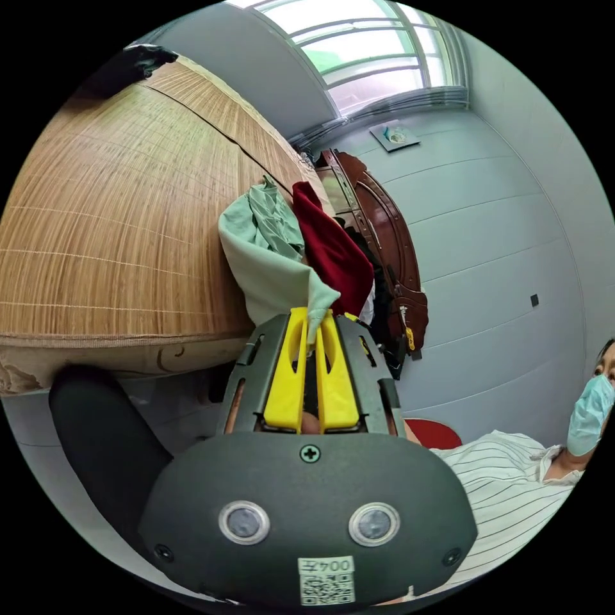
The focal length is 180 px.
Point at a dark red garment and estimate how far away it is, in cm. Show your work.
Position in the image: (336, 259)
Edges: (307, 259), (349, 238)
Span in the image = √((349 − 307)² + (259 − 238)²) = 47 px
Real span ≈ 21.8 cm
Distance from the camera = focal length × real span / span in the image = 180 × 21.8 / 47 = 83.5 cm
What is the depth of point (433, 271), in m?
1.506
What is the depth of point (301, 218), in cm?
83.5
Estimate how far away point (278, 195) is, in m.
0.729
